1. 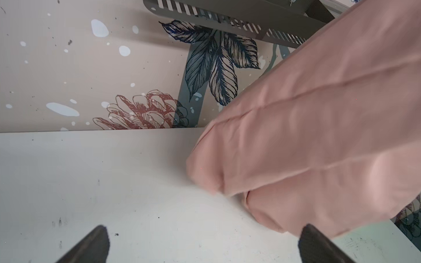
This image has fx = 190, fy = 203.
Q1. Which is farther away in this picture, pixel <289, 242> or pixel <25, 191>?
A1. pixel <289, 242>

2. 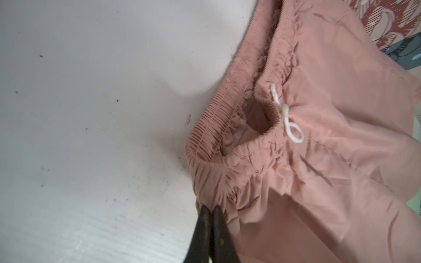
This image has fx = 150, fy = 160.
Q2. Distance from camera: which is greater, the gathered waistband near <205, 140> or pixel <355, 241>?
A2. pixel <355, 241>

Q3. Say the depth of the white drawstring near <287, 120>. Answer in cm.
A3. 17.3 cm

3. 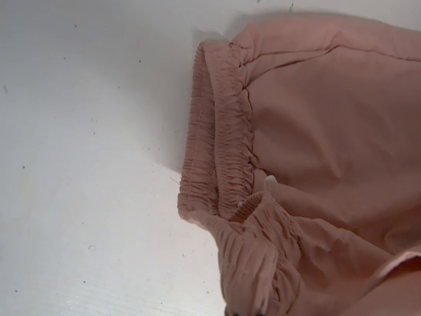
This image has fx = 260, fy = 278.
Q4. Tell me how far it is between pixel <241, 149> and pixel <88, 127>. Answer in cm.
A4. 14.0 cm

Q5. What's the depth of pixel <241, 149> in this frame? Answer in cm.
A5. 25.2 cm

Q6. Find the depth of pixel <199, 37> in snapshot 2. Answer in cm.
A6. 16.7 cm

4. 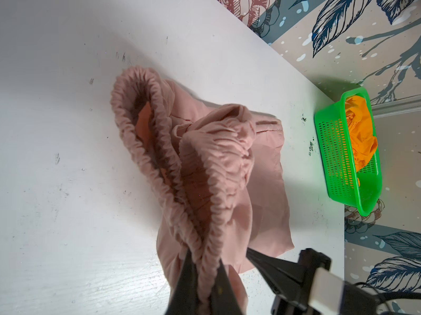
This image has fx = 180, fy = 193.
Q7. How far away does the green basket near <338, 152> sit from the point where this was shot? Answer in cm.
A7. 58.0 cm

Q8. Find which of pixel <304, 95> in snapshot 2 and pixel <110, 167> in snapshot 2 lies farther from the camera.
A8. pixel <304, 95> in snapshot 2

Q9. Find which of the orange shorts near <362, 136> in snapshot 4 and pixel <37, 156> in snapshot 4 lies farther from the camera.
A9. the orange shorts near <362, 136> in snapshot 4

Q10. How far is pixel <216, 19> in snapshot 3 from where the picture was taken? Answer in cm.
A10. 28.5 cm

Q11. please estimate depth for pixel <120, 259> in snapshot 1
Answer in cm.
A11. 33.2 cm

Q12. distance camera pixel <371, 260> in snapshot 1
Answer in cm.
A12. 51.4 cm

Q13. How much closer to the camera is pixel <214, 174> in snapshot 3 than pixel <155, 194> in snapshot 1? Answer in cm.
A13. 18.4 cm

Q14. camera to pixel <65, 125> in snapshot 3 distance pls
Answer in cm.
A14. 25.3 cm

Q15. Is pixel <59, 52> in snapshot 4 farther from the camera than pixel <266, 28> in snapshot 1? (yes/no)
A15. no

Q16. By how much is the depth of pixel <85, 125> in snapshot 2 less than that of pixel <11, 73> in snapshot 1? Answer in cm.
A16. 24.2 cm

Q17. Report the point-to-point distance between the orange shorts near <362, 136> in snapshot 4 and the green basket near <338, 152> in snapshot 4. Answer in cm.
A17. 18.7 cm

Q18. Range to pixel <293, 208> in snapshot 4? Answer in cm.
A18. 52.3 cm

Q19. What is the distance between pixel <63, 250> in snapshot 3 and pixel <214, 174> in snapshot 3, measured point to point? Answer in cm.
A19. 14.5 cm

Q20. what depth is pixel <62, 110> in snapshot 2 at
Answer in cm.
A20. 11.5 cm

